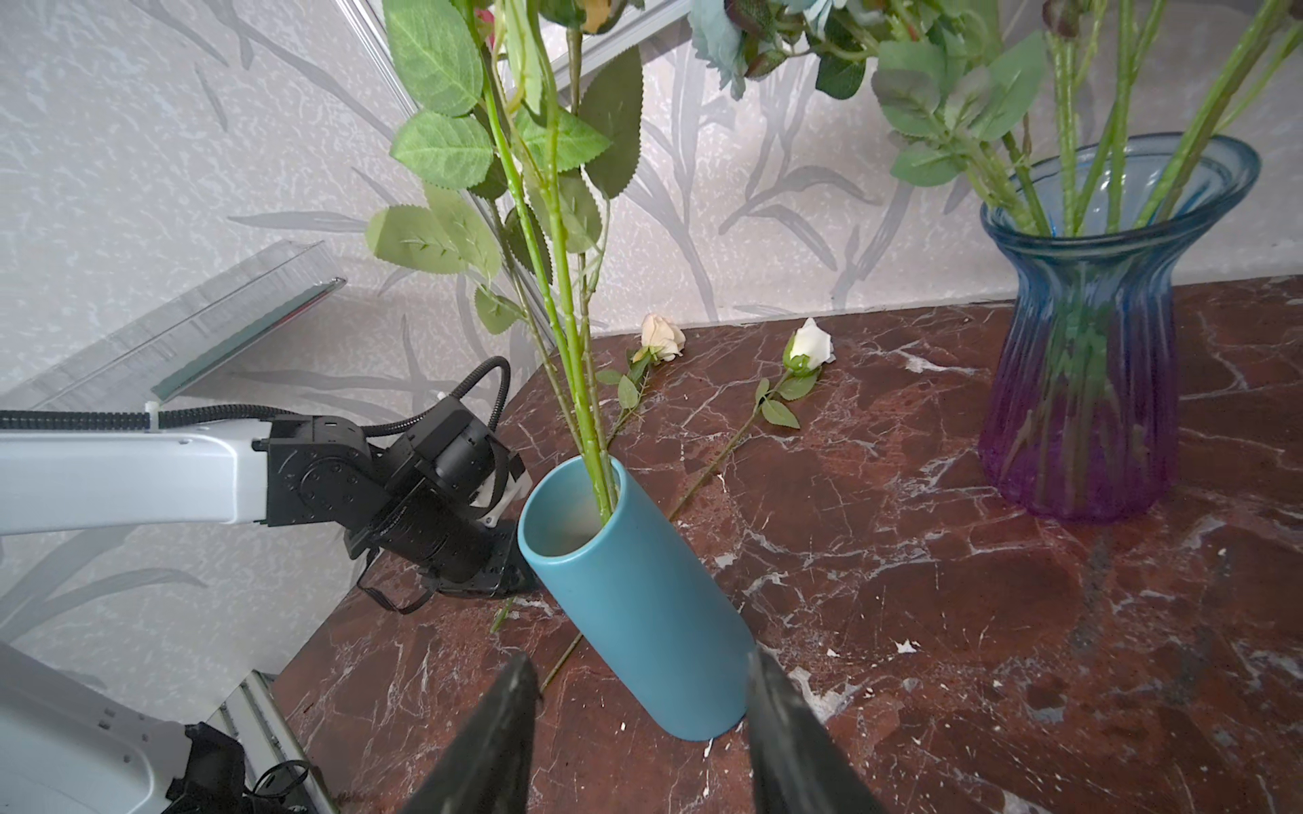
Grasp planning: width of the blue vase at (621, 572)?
7.9cm
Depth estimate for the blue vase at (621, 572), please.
24.0cm
